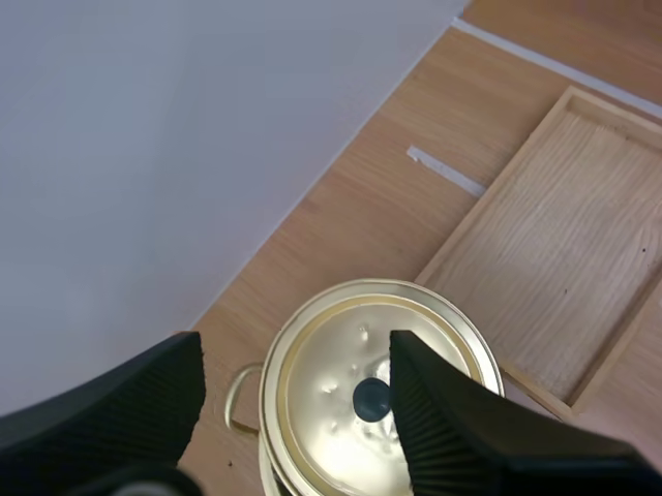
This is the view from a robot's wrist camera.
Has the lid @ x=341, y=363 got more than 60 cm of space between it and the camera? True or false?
False.
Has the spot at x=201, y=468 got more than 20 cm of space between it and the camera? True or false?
True.
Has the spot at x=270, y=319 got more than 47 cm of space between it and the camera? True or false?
False.
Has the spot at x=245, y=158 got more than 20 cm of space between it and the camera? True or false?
True.
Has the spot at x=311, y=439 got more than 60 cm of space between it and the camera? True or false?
False.
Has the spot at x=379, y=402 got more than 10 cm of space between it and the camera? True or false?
True.
